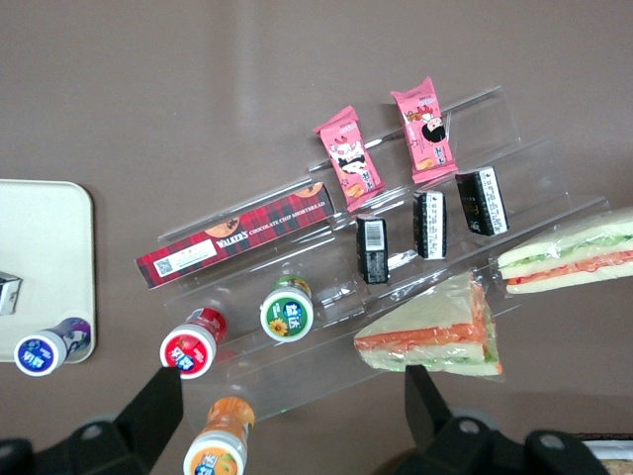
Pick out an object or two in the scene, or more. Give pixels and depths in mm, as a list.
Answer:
- cream tray (40, 237): 544 mm
- orange bottle (219, 451): 353 mm
- similar wedge (432, 336): 344 mm
- tartan biscuit box (237, 237): 441 mm
- sandwich (572, 260): 360 mm
- red-capped bottle (190, 347): 393 mm

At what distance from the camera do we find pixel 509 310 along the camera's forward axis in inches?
22.18

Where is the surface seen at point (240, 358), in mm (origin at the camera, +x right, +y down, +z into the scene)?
(-118, 178, 561)

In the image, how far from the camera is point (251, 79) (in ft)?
1.744

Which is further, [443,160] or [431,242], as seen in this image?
[443,160]

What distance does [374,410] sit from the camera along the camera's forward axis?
1.916ft

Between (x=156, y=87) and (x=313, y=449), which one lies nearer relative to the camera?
(x=156, y=87)

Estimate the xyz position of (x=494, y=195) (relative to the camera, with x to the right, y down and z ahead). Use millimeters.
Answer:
(188, -46, 413)

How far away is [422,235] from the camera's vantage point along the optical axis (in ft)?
1.375

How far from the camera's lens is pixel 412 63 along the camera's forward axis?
53.4 centimetres

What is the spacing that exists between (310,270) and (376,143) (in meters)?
0.202

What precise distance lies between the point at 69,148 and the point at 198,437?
1.418ft

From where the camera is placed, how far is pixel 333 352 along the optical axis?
1.845ft

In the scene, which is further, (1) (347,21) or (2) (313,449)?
(2) (313,449)

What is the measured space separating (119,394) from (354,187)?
46.8cm

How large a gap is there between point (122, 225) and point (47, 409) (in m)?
0.306

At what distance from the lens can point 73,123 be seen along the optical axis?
53.2 cm

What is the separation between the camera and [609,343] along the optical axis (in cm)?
58.1
